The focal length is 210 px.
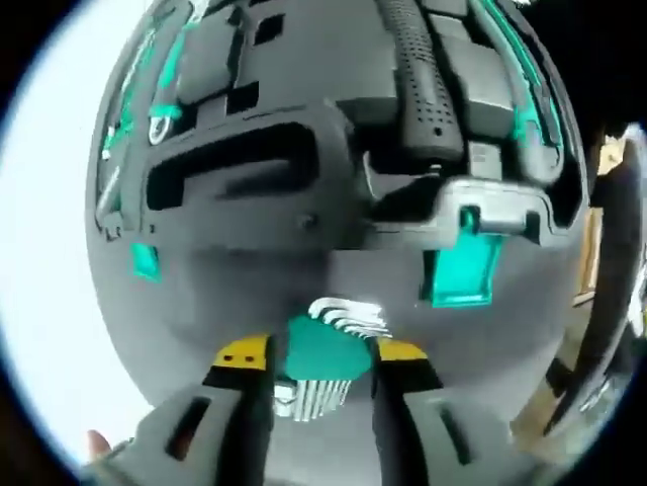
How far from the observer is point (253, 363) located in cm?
8.0

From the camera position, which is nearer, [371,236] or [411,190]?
[371,236]

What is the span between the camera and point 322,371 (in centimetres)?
11.5

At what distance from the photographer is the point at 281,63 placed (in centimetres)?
6.6

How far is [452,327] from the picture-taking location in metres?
0.106

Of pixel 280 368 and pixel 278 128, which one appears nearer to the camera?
pixel 278 128

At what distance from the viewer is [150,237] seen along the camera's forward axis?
91 millimetres

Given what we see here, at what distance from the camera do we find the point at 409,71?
2.40 inches

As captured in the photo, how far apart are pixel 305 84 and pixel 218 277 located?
0.122 m

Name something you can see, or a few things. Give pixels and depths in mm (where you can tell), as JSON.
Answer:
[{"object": "open grey toolbox", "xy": [303, 218], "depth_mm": 72}, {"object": "white table", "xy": [40, 253]}]

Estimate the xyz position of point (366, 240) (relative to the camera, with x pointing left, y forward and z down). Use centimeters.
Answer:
(-1.3, 6.9, -0.1)

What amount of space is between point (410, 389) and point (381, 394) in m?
0.018

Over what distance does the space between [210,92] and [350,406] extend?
22.4 cm

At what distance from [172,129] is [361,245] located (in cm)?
12.2

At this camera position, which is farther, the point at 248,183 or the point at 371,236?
the point at 248,183

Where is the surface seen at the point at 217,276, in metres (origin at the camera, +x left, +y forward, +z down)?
(0.073, 0.128, 0.023)

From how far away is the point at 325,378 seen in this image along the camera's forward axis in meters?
0.115

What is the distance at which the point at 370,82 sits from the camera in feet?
0.203
